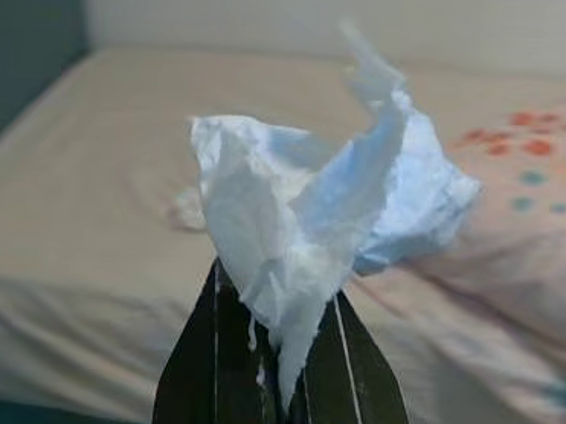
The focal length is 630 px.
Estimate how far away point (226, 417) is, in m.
0.069
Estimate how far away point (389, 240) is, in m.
0.086
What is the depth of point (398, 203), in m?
0.086
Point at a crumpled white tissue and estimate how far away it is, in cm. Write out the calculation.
Location: (322, 195)
Edges: (226, 270), (438, 142)
Apparent span = √((438 - 226)² + (270 - 142)²) = 248 px
Actual span ≈ 3.5 cm
Distance = focal length × actual span / apparent span = 630 × 3.5 / 248 = 8.9 cm
